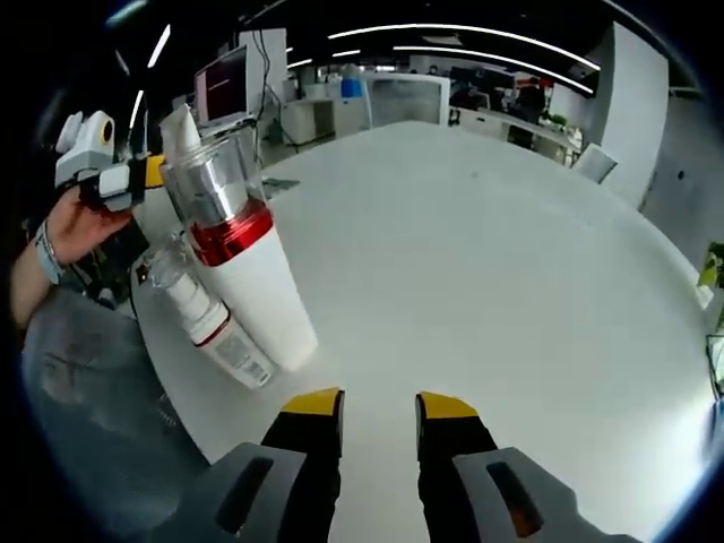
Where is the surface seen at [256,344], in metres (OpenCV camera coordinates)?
(-0.077, 0.039, 0.136)

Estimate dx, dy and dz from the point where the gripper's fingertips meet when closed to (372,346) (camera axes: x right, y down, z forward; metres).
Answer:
(-0.014, -0.004, 0.060)

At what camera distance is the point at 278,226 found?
306 mm

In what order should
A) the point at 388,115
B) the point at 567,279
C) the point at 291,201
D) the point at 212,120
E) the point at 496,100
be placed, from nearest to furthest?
1. the point at 567,279
2. the point at 291,201
3. the point at 212,120
4. the point at 388,115
5. the point at 496,100

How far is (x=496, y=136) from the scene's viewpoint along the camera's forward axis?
1.70 metres

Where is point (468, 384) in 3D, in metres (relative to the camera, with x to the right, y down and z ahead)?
(0.071, 0.077, 0.163)

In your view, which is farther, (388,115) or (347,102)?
(347,102)

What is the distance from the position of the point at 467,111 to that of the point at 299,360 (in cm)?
240.9

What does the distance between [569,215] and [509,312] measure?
0.35 meters

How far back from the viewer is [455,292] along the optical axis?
0.23 m

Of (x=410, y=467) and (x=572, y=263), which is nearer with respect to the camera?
(x=410, y=467)

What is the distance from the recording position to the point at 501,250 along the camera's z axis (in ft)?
0.89

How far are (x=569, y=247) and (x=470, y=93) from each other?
2534mm

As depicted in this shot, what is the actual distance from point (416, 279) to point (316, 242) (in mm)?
128

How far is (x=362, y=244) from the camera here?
27.4 cm

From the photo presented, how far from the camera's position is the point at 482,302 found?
0.22m

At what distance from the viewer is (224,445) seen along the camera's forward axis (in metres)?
0.12

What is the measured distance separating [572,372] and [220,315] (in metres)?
0.28

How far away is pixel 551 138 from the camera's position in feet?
5.13

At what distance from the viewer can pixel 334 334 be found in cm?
19.5

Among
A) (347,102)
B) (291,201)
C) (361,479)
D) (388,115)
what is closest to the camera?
(361,479)

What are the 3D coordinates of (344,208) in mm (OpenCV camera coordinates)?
(-46, -107, 331)

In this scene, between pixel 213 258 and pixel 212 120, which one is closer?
pixel 213 258

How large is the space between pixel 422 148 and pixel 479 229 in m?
0.38

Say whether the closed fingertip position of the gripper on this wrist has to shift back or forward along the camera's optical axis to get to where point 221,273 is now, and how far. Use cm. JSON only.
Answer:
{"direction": "back", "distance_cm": 4.0}

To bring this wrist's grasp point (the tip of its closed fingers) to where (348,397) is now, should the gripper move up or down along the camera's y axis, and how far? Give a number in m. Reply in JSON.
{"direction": "down", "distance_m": 0.028}

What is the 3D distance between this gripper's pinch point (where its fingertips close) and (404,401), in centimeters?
4.2
